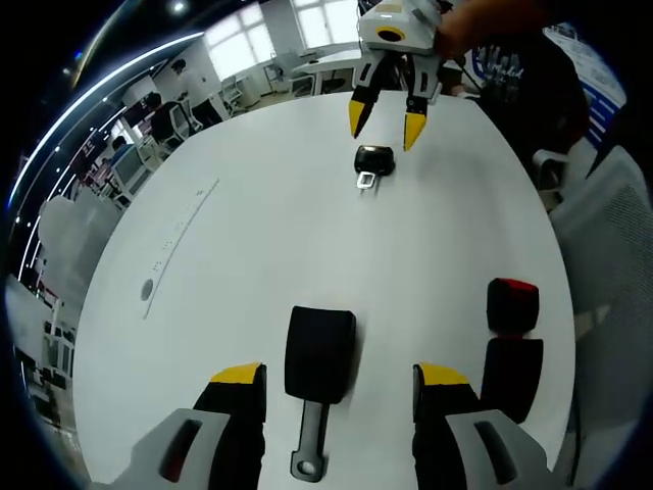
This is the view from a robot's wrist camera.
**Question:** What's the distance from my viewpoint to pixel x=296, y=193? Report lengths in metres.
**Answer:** 0.281 metres

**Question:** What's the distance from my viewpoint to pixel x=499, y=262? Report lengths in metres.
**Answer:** 0.179 metres

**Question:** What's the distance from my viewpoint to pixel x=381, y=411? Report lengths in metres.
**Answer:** 0.139 metres

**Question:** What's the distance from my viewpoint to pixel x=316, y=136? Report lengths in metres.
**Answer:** 0.359 metres

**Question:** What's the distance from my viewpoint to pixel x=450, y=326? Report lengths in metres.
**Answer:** 0.162 metres

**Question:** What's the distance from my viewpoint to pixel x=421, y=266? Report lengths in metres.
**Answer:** 0.195 metres

